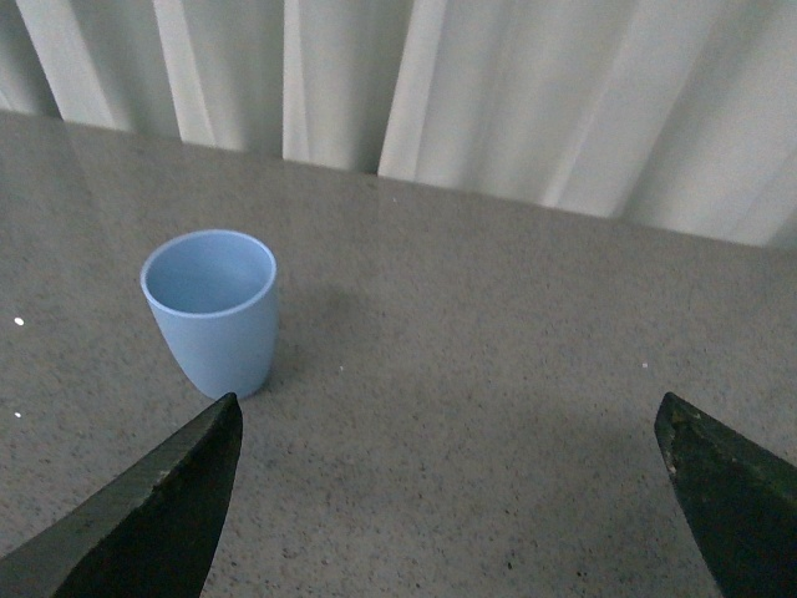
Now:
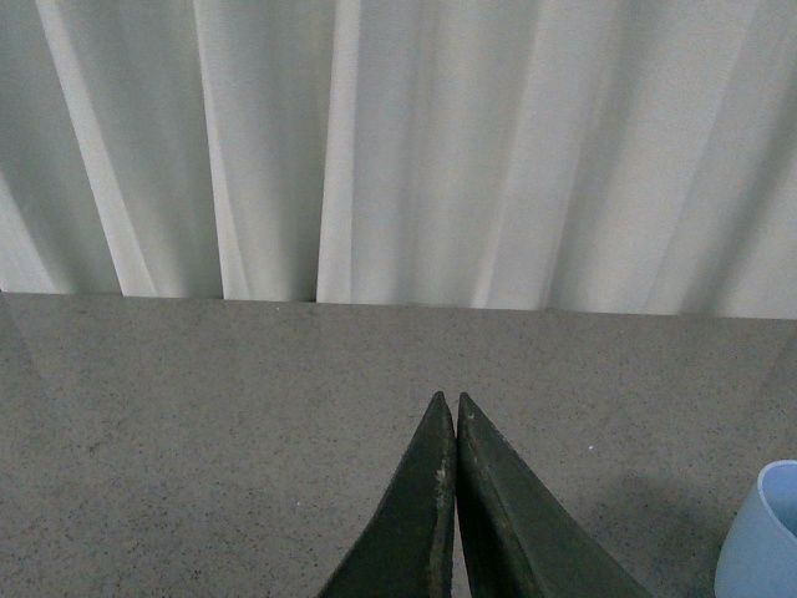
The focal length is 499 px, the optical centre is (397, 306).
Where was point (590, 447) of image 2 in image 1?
[645, 365]
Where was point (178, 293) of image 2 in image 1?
[237, 146]
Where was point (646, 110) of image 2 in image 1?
out of view
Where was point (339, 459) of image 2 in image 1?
[386, 332]
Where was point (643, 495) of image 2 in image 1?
hidden
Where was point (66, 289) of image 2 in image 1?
[125, 126]
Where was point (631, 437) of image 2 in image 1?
[690, 362]
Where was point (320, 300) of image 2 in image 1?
[382, 174]
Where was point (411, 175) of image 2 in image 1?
[505, 41]
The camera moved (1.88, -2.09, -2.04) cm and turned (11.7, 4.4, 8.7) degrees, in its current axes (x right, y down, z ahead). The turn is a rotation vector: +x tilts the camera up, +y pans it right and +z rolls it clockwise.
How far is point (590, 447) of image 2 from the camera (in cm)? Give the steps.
Match in image 1: (645, 365)
Lens distortion: small
Corrected for the turn = (645, 365) rotated by (-11.7, -4.4, -8.7) degrees = (621, 432)
Disparity in x = 621 - 590 = 31 px
Pixels from centre = 621 - 397 = 224 px
Depth = (focal length × move right - pixels from centre × move ahead) / disparity = (499 × 1.88 - 224 × (-2.04)) / 31 = (938.12 - (-456.96)) / 31 = 1395.08 / 31 = 45.0 cm
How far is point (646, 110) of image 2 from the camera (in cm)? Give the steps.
Match in image 1: out of view, so can't triangulate
Estimated depth ≈ 51.9 cm
